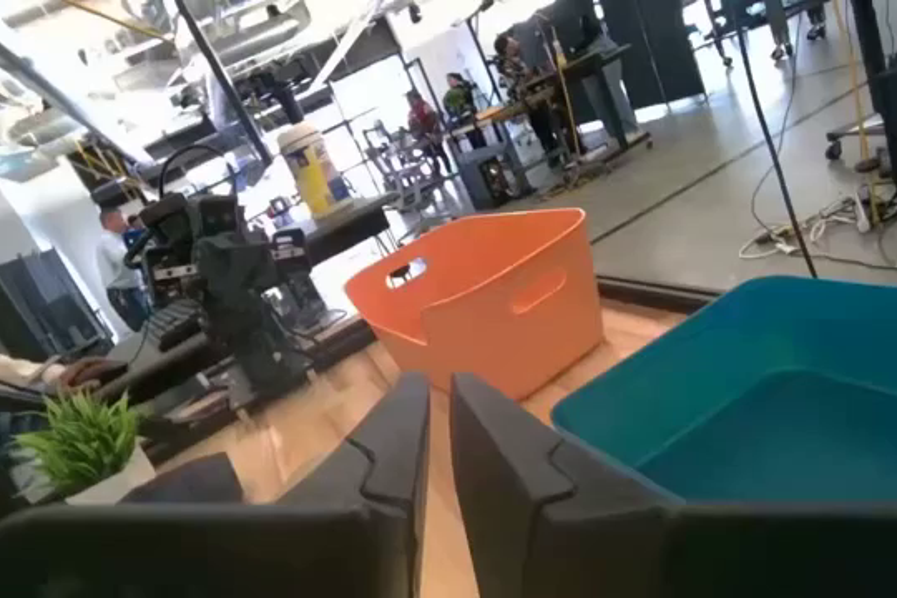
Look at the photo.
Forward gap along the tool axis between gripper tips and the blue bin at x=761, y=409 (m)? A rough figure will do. 0.19 m.
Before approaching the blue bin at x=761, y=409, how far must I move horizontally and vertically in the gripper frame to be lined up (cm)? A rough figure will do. It's 22 cm right and 12 cm down in the gripper's frame.
